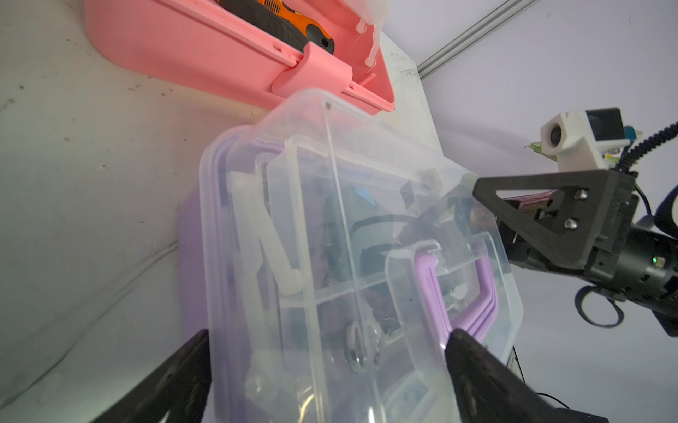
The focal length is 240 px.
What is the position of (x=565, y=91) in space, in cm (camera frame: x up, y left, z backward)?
(25.6, -53.3, -54.7)

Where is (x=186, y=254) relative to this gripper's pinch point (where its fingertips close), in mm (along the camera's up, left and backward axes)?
(24, 92, -52)

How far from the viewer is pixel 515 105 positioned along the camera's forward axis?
0.608 m

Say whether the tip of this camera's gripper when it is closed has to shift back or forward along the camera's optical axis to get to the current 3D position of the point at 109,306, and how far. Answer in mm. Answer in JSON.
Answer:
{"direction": "forward", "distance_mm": 24}

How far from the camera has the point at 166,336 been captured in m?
0.132

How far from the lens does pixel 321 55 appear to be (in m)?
0.169

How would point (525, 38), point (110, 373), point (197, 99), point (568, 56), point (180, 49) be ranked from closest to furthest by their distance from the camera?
point (110, 373), point (180, 49), point (197, 99), point (568, 56), point (525, 38)

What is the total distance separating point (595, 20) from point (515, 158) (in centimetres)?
29.4

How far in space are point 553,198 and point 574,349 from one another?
63.5 centimetres

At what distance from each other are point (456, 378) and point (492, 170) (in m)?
0.699

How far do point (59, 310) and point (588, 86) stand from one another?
0.856m

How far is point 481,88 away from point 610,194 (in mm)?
614

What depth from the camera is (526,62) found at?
587mm

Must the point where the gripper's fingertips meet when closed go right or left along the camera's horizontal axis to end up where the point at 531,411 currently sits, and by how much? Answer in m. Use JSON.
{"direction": "right", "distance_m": 0.048}

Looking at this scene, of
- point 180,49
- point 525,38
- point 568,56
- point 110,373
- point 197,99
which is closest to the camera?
point 110,373

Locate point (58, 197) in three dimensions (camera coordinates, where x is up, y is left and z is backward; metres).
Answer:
(0.005, 0.136, -0.116)

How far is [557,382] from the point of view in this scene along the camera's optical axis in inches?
23.25

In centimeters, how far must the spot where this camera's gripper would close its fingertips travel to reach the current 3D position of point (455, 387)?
4.8

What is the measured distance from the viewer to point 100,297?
0.118 metres

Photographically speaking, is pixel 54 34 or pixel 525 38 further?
pixel 525 38

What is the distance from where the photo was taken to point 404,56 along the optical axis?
0.610 meters

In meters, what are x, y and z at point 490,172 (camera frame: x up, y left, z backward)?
(0.094, -0.428, -0.652)

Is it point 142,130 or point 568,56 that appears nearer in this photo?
point 142,130

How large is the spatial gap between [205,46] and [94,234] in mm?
116

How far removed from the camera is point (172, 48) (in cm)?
14.2

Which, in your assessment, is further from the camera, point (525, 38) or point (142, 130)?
point (525, 38)

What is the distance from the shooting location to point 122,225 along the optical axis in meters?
0.131
